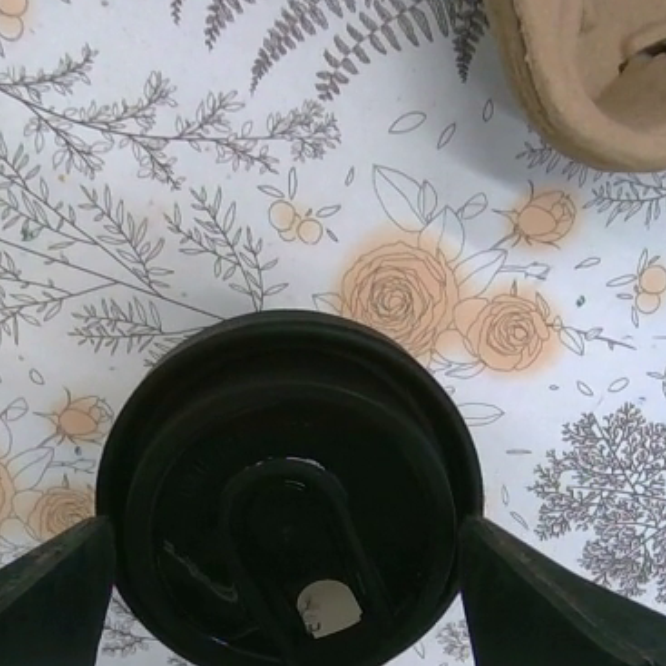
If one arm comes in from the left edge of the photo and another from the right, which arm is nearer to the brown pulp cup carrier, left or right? Right.
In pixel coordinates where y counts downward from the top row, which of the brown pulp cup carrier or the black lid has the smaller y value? The brown pulp cup carrier.
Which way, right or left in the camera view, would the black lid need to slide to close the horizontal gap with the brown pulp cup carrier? Right.
